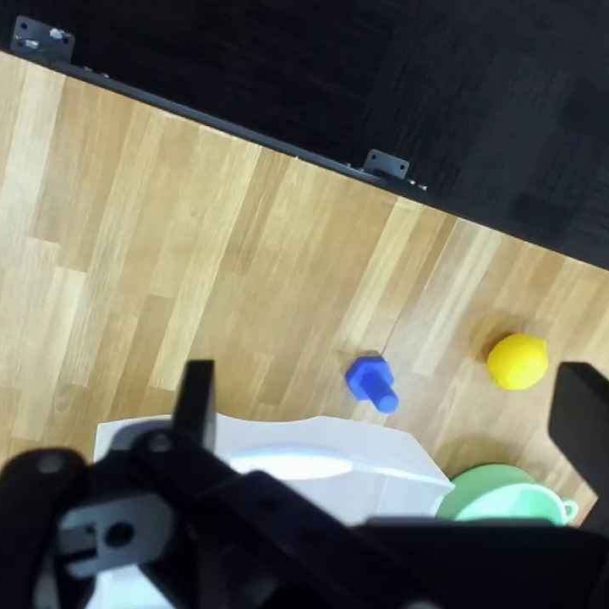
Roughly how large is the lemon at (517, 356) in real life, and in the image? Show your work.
True span: about 5.7 cm
Endpoints: (517, 333), (517, 390)
Span in pixels = 390 - 333 = 57 px
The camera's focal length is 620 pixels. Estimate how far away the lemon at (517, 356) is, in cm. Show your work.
Distance from the camera = focal length * true span / span in pixels = 620 * 5.7 / 57 = 62.0 cm
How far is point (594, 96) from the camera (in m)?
1.396
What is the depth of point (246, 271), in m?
0.567
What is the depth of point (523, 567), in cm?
8.7
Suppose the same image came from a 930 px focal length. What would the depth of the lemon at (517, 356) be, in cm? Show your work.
Distance from the camera = focal length * true span / span in pixels = 930 * 5.7 / 57 = 93.0 cm
